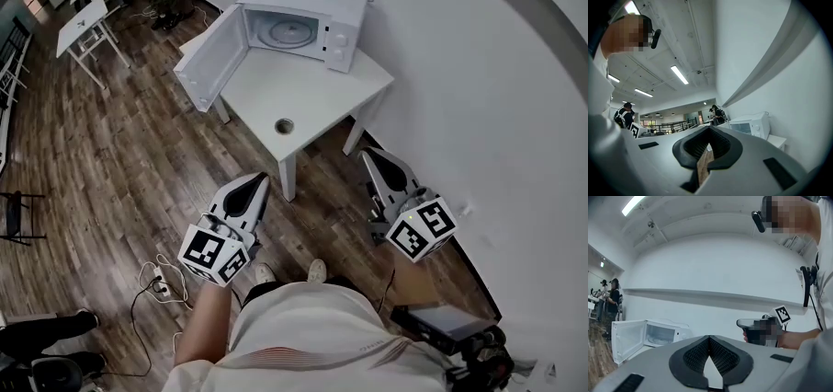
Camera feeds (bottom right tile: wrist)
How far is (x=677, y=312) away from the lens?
99.2 cm

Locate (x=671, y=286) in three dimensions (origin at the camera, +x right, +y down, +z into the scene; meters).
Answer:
(-0.599, -0.135, 0.992)

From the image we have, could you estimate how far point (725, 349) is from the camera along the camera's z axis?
0.06m

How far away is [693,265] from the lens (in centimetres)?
109.2

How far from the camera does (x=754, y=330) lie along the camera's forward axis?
0.594 ft

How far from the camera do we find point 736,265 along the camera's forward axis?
997mm

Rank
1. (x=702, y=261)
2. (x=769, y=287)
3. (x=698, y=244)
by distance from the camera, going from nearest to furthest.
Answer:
(x=769, y=287) → (x=702, y=261) → (x=698, y=244)

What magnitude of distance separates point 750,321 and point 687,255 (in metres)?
1.43

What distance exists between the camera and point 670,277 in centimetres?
106.7

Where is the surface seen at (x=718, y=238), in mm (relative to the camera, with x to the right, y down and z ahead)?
(180, -1226, 1336)

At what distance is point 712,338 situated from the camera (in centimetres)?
9.1

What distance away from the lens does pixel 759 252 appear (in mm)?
1080

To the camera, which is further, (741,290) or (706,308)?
(706,308)

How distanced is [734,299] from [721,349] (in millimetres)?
953

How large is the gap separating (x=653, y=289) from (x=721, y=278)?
124.0cm

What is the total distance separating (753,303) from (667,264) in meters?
1.65

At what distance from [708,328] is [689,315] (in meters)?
0.33

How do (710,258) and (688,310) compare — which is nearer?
(688,310)

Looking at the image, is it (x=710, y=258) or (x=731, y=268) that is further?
(x=710, y=258)

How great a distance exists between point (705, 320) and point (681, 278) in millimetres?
733

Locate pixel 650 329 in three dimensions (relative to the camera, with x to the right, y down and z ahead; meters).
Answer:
(-0.709, 0.402, 0.591)

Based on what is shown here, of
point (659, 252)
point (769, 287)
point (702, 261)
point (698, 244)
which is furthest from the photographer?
point (659, 252)

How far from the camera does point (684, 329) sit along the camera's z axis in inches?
22.67
